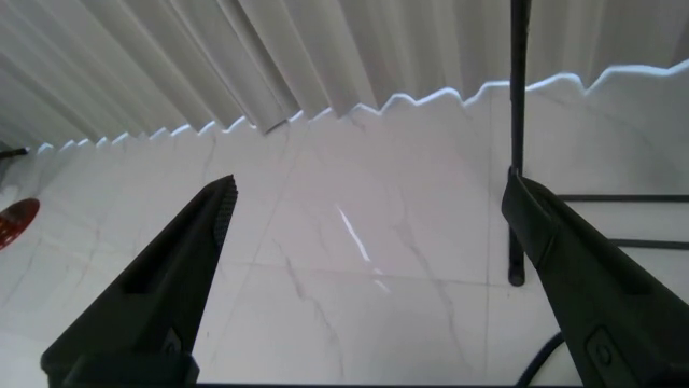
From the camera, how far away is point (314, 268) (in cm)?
119.7

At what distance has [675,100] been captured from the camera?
43.43 inches

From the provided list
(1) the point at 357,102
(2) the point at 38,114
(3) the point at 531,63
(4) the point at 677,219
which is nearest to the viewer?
(4) the point at 677,219

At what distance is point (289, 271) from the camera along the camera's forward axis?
1.227 meters

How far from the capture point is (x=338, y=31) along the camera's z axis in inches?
51.27

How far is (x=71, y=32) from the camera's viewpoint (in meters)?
1.555

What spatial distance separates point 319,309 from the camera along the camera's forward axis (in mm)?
1106

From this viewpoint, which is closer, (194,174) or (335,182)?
(335,182)

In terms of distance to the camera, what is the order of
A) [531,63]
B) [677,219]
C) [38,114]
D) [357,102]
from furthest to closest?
[38,114] > [357,102] > [531,63] > [677,219]

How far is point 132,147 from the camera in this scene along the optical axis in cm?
207.3

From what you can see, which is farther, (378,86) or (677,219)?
(378,86)

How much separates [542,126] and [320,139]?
870 mm

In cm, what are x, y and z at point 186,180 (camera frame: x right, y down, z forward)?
(-76.5, -7.0, 172.5)

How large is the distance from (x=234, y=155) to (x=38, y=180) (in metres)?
1.522

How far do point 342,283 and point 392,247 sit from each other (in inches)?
7.83

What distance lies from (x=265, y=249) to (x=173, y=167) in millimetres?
847

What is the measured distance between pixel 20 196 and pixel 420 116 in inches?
97.59

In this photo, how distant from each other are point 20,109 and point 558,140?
2865 mm

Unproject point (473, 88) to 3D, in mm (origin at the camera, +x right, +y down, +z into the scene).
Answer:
(523, -422, 1393)

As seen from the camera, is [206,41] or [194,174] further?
[194,174]

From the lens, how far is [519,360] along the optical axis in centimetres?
84.4

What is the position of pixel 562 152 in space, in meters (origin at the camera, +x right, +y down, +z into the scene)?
(0.722, -0.138, 1.138)

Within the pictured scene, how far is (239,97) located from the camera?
1.610 metres
